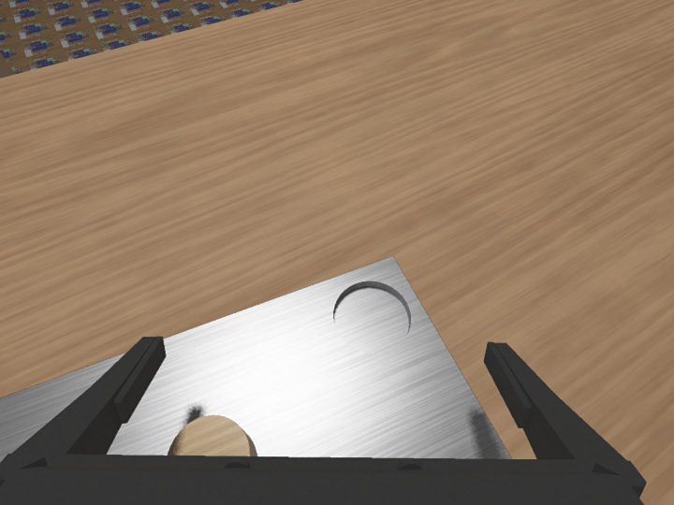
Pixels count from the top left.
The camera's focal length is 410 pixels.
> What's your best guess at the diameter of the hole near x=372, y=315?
3.6cm
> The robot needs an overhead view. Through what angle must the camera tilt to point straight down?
32 deg
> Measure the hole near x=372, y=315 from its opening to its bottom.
0.6cm
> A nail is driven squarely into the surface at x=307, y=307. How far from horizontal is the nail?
90 deg
